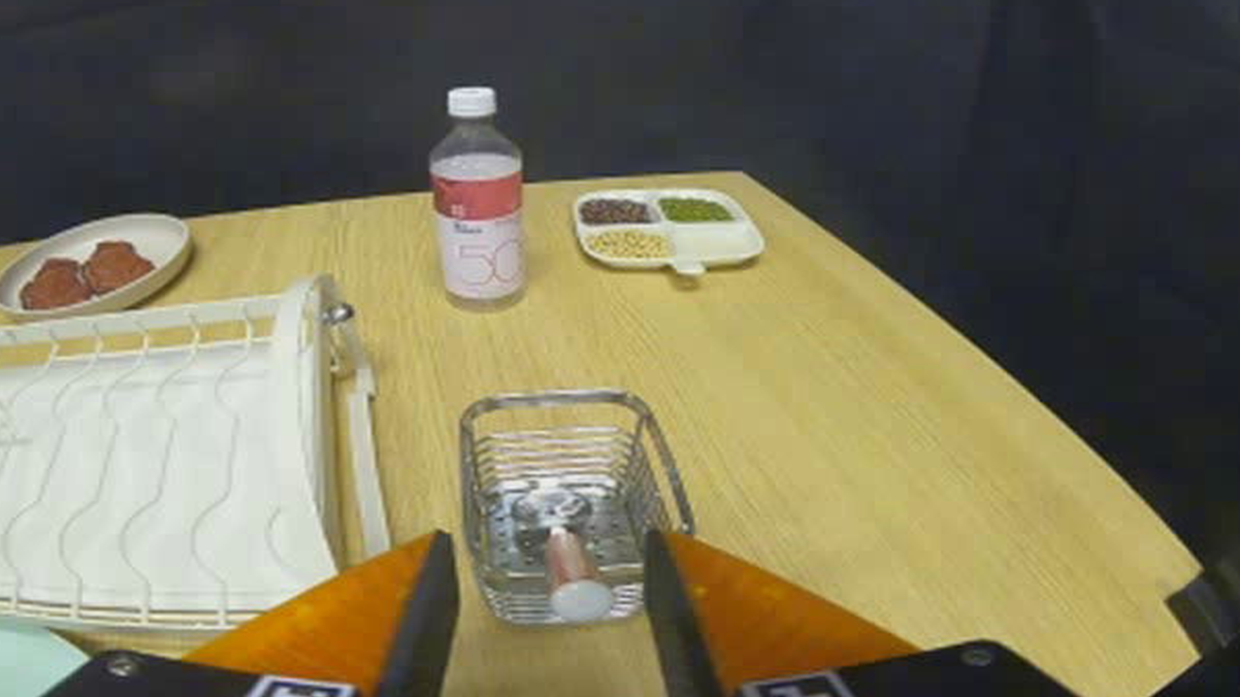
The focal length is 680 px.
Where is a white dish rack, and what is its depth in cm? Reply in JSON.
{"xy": [67, 475], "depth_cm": 33.6}
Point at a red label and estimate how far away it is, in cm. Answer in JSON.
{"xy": [471, 196], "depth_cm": 42.3}
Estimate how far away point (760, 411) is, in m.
0.395
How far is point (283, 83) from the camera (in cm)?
61.1
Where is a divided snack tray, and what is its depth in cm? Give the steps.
Location: (708, 242)
Opposite edges: (576, 228), (758, 228)
Size in the image = 758 − 576 = 182 px
Real size ≈ 15.8 cm
Distance from the camera = focal length × real size / size in the image = 680 × 15.8 / 182 = 59.0 cm
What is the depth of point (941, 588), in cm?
27.9
